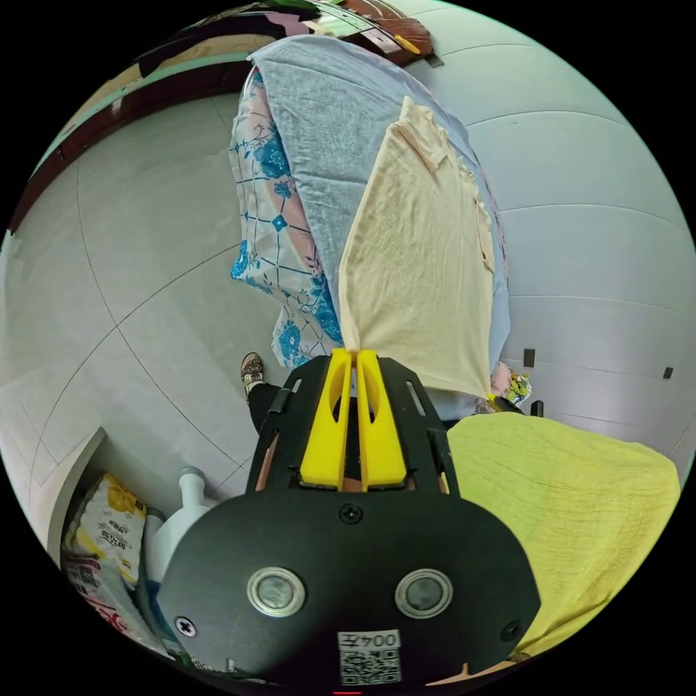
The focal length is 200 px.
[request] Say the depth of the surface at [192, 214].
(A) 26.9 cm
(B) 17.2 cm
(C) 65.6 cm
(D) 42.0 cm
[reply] (C) 65.6 cm
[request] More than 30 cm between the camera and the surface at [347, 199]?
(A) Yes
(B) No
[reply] (B) No
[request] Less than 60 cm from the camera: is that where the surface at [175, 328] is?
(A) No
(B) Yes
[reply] (A) No
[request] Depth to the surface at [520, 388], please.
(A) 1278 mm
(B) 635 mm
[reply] (A) 1278 mm
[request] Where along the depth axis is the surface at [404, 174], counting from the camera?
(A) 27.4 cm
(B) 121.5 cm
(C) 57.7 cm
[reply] (A) 27.4 cm
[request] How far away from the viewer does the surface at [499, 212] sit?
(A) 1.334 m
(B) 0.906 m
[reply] (B) 0.906 m
